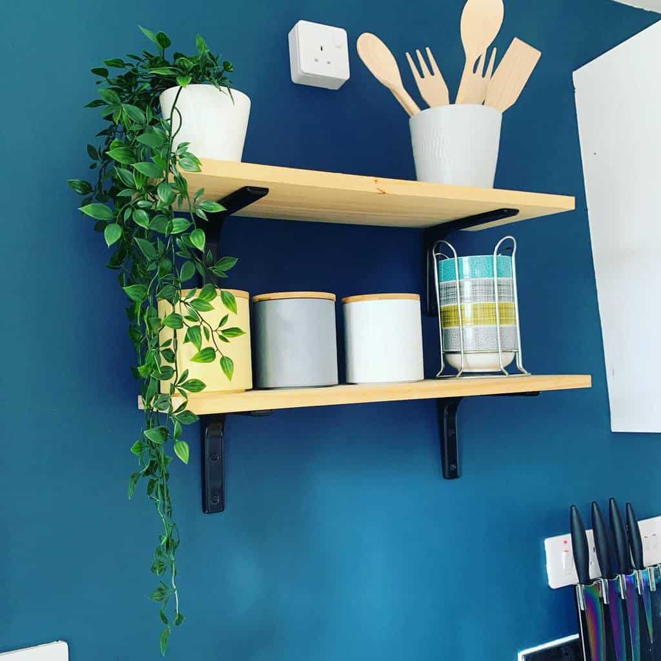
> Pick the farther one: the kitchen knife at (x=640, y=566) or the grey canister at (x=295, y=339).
kitchen knife
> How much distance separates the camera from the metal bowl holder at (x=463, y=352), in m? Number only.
1.39
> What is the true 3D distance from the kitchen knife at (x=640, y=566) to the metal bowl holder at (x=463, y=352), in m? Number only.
0.48
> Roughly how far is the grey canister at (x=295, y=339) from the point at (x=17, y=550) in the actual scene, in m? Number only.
0.40
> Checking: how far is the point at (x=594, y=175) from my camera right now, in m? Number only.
1.70
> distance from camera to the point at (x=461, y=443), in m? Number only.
1.53
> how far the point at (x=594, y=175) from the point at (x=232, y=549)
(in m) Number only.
0.82
